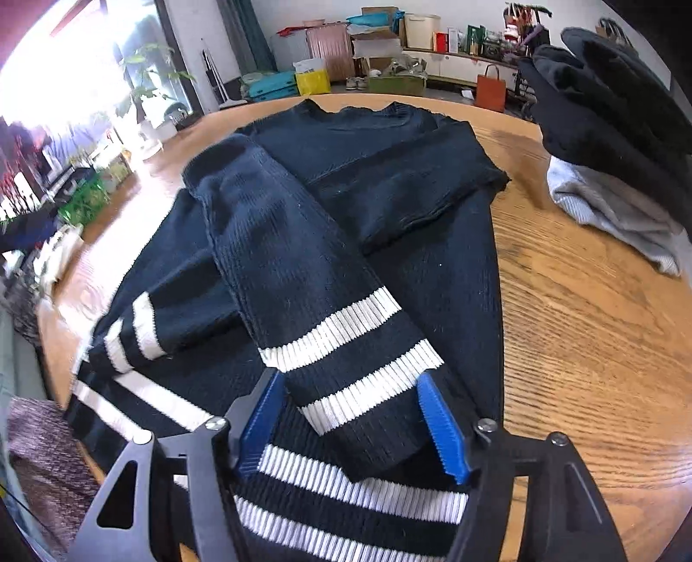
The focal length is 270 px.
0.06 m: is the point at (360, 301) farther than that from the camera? Yes
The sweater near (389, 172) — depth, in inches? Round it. The sweater near (389, 172) lies at roughly 8 in from the camera.
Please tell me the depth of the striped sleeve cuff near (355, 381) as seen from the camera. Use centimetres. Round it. From the viewpoint of this photo, the striped sleeve cuff near (355, 381) is 11 cm away.
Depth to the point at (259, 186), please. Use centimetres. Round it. The point at (259, 186) appears at a camera distance of 20 cm.
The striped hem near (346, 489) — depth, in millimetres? The camera sees the striped hem near (346, 489) at a depth of 91 mm.
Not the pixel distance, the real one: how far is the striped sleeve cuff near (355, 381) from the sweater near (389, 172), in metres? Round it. distance from the striped sleeve cuff near (355, 381) to the sweater near (389, 172) is roughly 0.16 m
